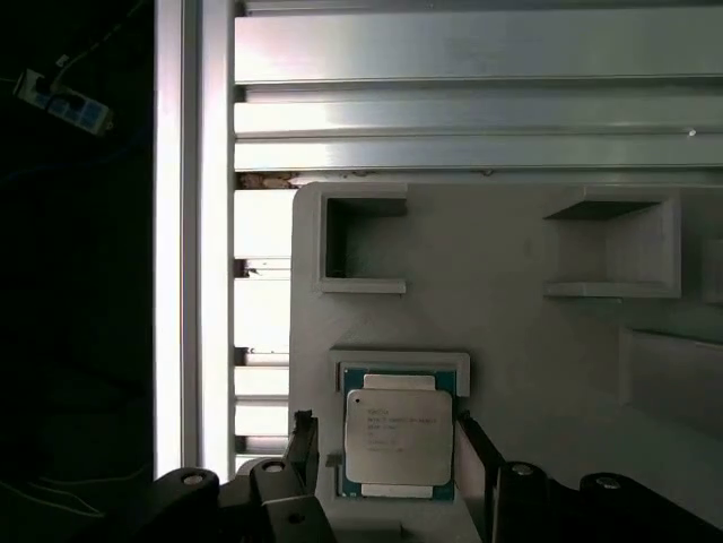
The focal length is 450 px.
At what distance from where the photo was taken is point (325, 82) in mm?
202

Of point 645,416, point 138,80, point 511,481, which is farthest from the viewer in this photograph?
point 138,80

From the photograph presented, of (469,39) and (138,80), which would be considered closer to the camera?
(469,39)

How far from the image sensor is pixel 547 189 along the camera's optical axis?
0.19 meters

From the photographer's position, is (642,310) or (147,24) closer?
(642,310)

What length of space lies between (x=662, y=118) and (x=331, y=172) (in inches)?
5.86

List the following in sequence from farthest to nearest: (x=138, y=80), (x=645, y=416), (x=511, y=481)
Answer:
(x=138, y=80) > (x=645, y=416) > (x=511, y=481)

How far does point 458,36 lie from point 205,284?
160 millimetres

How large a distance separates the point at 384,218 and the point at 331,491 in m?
0.12

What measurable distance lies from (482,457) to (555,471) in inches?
3.60

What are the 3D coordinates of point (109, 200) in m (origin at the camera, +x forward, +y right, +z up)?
(1.035, -0.583, 0.185)

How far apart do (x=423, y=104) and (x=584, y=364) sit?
0.13 m

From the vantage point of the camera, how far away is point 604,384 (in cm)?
18.9

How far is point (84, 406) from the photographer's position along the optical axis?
3.410 ft

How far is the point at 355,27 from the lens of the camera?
0.20 meters

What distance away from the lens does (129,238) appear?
1033 mm

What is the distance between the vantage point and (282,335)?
0.20 metres

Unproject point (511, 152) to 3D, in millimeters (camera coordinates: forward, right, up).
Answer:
(199, 68, 57)

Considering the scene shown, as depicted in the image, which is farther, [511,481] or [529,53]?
[529,53]

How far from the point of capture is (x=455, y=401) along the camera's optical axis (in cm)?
18.2

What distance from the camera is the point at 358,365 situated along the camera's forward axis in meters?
0.18

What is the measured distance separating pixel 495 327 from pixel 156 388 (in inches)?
6.06

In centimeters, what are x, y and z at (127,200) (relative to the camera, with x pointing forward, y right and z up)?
(103.4, -54.0, 18.4)
